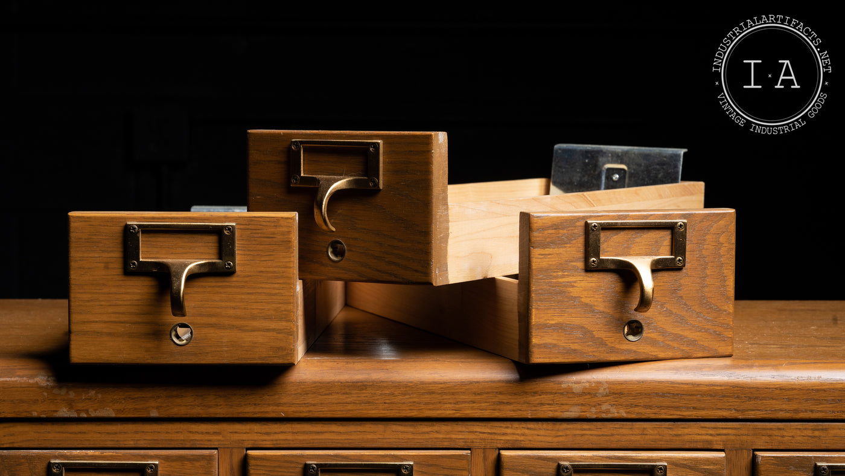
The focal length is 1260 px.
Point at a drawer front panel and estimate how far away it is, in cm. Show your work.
Position in the image: (205, 300)
Endpoints: (70, 287), (297, 292)
Size in pixels = √((297 - 70)² + (292 - 287)²) = 227 px
Physical size ≈ 16.6 cm
Distance from the camera = focal length × physical size / size in pixels = 1260 × 16.6 / 227 = 92.1 cm
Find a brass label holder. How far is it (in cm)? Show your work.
Position in the image: (179, 264)
Endpoints: (124, 258), (236, 257)
Size in pixels = √((236 - 124)² + (258 - 257)²) = 112 px
Physical size ≈ 8.1 cm
Distance from the camera = focal length × physical size / size in pixels = 1260 × 8.1 / 112 = 91.1 cm
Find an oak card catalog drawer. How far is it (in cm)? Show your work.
Position in the image: (410, 205)
Endpoints: (251, 191), (701, 205)
Size in pixels = √((701 - 251)² + (205 - 191)²) = 450 px
Physical size ≈ 34.3 cm
Distance from the camera = focal length × physical size / size in pixels = 1260 × 34.3 / 450 = 96.0 cm
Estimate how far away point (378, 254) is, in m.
0.958
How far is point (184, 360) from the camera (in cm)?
93.0
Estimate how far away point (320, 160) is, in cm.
96.4
